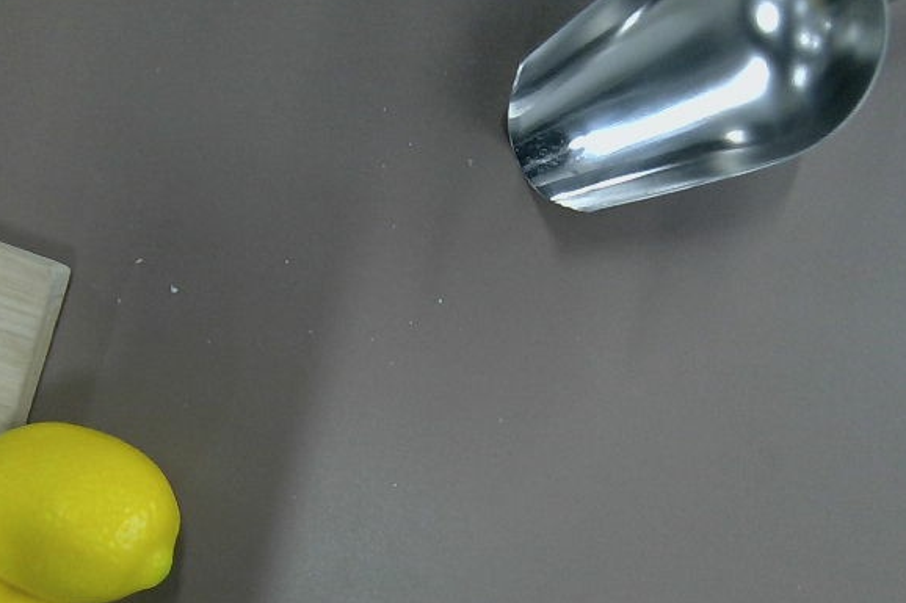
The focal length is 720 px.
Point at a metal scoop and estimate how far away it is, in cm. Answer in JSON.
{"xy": [663, 93], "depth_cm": 30.7}
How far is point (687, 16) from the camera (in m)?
0.30
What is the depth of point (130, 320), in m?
0.32
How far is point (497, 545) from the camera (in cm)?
33.8
